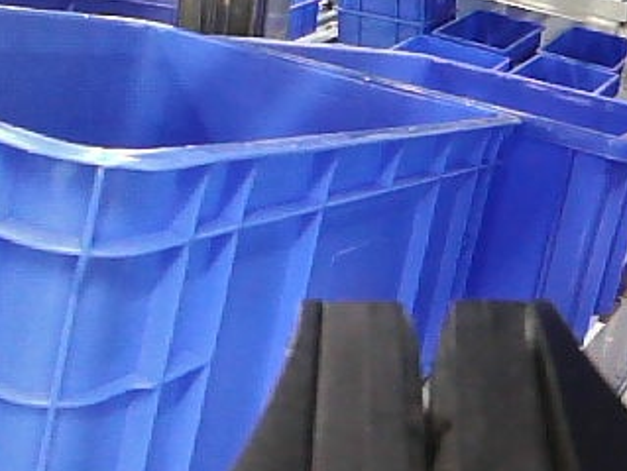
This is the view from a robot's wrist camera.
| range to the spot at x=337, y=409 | 97 mm. |
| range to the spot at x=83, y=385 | 314 mm. |
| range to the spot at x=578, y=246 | 645 mm. |
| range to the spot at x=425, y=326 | 584 mm. |
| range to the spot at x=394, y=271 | 510 mm. |
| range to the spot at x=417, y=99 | 640 mm. |
